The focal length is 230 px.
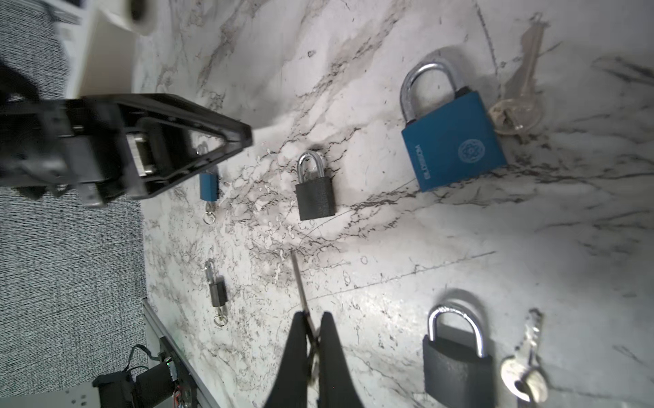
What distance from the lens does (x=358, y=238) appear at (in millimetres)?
163

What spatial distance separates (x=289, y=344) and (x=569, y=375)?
121mm

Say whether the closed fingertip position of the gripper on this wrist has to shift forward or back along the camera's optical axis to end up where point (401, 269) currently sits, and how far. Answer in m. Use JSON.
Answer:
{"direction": "forward", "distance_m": 0.049}

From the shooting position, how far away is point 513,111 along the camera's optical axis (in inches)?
3.97

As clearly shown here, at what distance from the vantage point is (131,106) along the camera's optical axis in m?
0.152

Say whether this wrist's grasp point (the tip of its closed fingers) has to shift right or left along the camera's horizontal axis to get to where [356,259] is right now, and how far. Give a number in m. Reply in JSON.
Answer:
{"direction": "right", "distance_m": 0.029}

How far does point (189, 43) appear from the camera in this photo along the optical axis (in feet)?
1.101

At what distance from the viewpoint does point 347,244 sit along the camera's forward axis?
170mm

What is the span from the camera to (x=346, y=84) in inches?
6.34

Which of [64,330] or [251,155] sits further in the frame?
[64,330]

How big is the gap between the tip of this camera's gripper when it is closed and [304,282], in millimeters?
113

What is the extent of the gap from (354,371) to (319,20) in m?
0.252

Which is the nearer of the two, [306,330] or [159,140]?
[306,330]

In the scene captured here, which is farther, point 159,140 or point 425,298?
point 159,140

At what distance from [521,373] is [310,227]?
0.144 meters

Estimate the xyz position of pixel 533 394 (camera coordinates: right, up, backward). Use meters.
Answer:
(0.098, -0.085, -0.104)

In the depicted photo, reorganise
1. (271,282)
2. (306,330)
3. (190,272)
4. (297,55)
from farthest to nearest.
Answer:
(190,272)
(271,282)
(297,55)
(306,330)

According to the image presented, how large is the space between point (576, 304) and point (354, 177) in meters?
0.119

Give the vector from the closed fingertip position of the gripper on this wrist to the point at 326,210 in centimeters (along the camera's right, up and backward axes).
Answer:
(0.7, 4.1, -7.3)

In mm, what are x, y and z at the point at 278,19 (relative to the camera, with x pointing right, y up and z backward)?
(-35, 147, -204)

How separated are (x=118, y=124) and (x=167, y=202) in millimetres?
358

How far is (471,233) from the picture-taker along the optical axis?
4.60 inches

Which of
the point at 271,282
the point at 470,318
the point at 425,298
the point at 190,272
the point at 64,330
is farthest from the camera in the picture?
the point at 64,330

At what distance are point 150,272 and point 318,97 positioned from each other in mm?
657

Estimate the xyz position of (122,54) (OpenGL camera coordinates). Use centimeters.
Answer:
(-14.2, 9.6, -16.5)

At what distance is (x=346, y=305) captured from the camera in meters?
0.174

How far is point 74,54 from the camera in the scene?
0.144m
